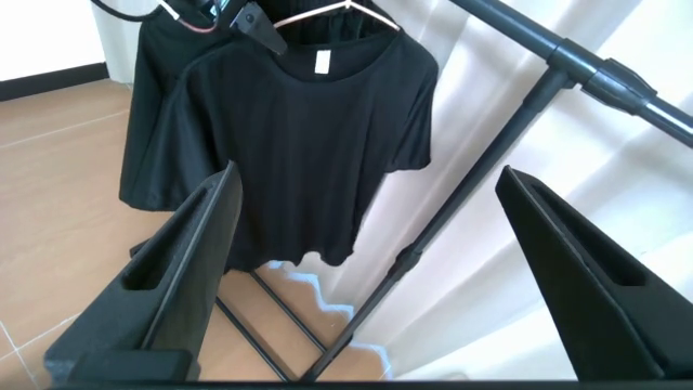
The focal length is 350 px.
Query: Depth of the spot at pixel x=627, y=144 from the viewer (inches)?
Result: 21
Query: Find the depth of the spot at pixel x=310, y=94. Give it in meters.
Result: 0.64
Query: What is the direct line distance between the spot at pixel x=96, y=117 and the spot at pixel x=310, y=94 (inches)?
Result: 57
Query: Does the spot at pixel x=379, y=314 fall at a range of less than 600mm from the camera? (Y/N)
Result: N
